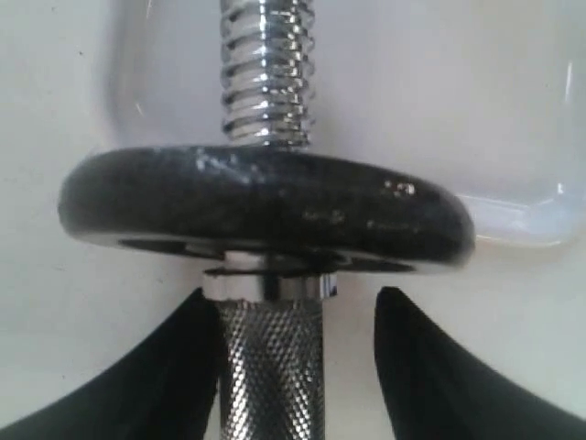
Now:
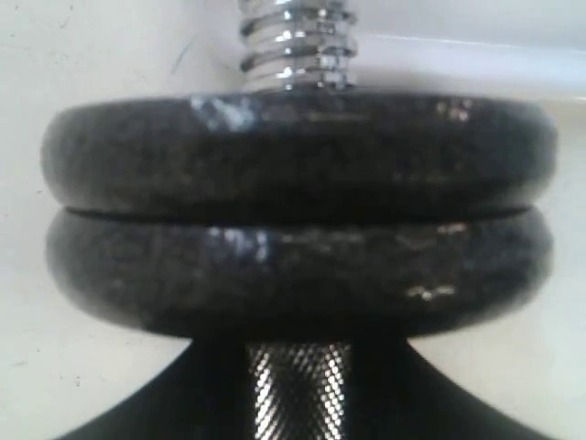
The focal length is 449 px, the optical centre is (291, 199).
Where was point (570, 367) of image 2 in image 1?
out of view
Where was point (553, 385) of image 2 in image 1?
out of view
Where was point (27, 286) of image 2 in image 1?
out of view
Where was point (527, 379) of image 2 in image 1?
out of view
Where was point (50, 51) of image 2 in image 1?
out of view
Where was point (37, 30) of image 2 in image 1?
out of view
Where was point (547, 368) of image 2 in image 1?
out of view
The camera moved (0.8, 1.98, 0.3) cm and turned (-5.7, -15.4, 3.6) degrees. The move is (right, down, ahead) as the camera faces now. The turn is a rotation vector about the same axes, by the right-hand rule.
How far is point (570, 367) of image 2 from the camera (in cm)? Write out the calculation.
Match in image 1: out of view, so can't triangulate
Depth ≈ 15.5 cm
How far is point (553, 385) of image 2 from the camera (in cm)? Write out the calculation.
Match in image 1: out of view, so can't triangulate
Depth ≈ 15.5 cm
